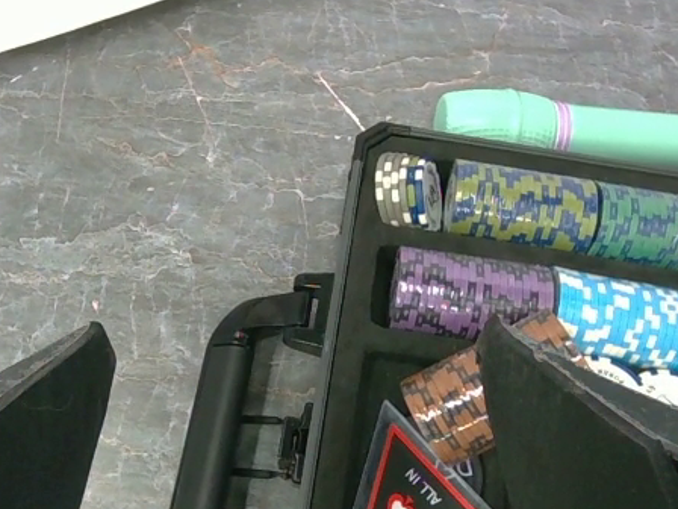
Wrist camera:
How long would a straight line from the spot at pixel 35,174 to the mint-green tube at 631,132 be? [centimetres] 33.9 centimetres
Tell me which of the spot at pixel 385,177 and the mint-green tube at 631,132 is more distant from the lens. the mint-green tube at 631,132
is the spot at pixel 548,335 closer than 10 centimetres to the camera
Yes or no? no
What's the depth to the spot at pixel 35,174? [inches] 14.6 inches
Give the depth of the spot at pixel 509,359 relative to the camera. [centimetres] 13.1 centimetres
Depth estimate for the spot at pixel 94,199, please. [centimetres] 36.8 centimetres
